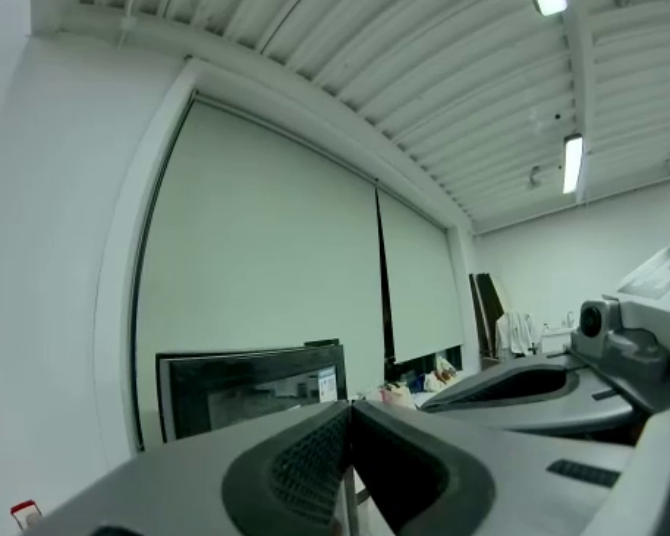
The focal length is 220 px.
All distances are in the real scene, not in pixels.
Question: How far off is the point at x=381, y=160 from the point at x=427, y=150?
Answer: 646 mm

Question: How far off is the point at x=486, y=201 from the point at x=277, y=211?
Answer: 3347 mm

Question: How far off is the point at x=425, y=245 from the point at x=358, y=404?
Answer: 2800 mm

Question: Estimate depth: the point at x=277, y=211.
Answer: 1384 mm

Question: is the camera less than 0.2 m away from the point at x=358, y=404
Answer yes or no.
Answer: yes

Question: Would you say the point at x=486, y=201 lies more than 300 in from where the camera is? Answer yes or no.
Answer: no

